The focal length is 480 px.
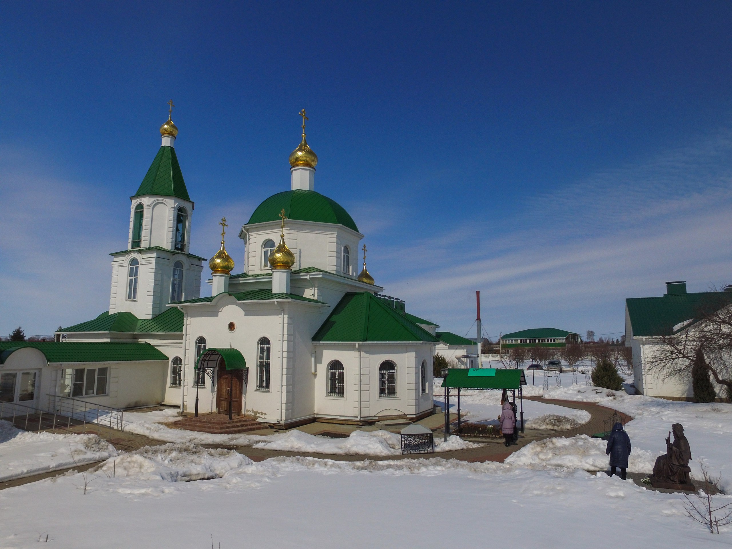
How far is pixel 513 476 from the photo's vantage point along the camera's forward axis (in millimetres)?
9953

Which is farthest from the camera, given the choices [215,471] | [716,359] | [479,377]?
[716,359]

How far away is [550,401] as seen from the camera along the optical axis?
26.5 meters

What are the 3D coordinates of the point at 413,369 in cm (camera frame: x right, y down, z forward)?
(187, 370, 1867)

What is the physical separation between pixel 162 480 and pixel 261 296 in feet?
31.9

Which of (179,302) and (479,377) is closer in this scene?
(479,377)

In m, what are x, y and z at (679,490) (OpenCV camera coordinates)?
(6.23, 4.30, 9.49)

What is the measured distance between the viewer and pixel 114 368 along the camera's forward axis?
20547 mm

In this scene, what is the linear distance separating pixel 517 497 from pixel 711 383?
19404 mm

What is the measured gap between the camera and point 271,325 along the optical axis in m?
17.9

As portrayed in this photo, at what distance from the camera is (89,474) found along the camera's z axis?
32.0ft

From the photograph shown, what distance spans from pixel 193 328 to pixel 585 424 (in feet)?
52.9

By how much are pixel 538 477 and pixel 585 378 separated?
106ft

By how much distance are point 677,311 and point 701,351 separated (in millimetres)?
9517

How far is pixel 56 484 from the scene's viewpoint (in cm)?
912

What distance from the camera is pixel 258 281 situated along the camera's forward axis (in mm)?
21062

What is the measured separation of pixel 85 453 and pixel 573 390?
2601 centimetres

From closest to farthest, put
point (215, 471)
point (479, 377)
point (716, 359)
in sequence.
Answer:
point (215, 471) → point (479, 377) → point (716, 359)

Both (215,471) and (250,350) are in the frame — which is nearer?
(215,471)

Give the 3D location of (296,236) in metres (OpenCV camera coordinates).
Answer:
(-3.14, -1.74, 21.62)

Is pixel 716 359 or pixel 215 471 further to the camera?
pixel 716 359

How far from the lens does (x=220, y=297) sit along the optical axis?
753 inches

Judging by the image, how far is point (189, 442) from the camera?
1478 cm
